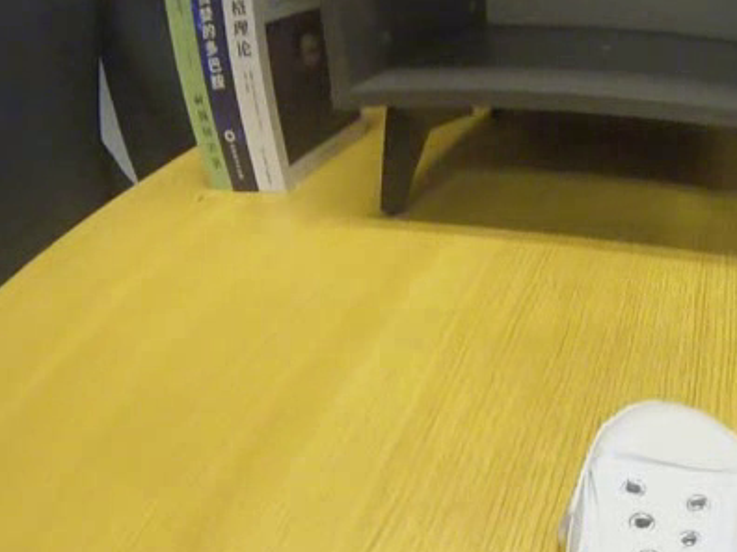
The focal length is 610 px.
Going straight from the wooden tabletop @ (x=233, y=430) to the spot at (x=399, y=17) covers 14.5 inches.
From the camera's viewpoint, the closer of the wooden tabletop @ (x=233, y=430) and the spot at (x=464, y=203) is the wooden tabletop @ (x=233, y=430).
Between the spot at (x=594, y=197) and the spot at (x=123, y=378), the one that comes first in depth is the spot at (x=123, y=378).
From the lens, the spot at (x=702, y=259) is about 14.1 inches away.
Looking through the camera, the spot at (x=399, y=17) is about 18.2 inches away.
Depth-wise, of the spot at (x=211, y=532) and the spot at (x=250, y=341), the nearer is the spot at (x=211, y=532).
A straight line from the spot at (x=464, y=203) to the spot at (x=702, y=259) would be 7.5 inches long.
Going straight from the spot at (x=211, y=532) to the spot at (x=594, y=197) covers 14.7 inches.
